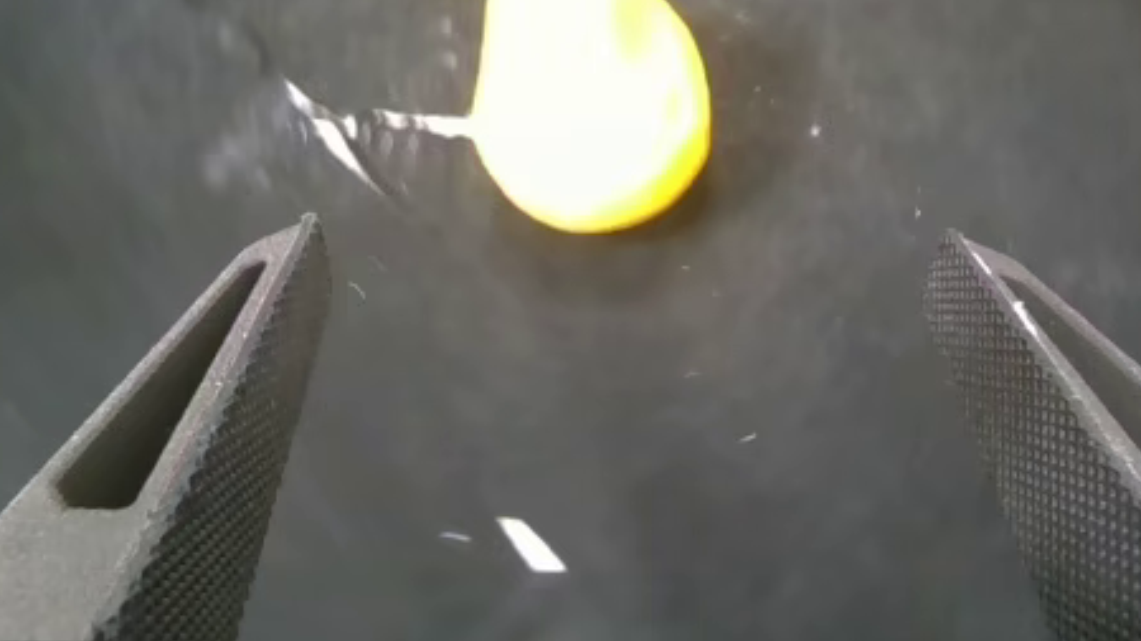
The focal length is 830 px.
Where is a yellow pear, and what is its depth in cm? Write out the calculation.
Position in the image: (589, 120)
Endpoints: (480, 74), (703, 74)
Apparent size = 703 - 480 = 223 px
True size ≈ 5.9 cm
Depth = focal length × true size / apparent size = 830 × 5.9 / 223 = 22.0 cm
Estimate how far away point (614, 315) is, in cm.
25.4
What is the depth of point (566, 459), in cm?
24.9
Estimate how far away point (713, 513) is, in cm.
23.8
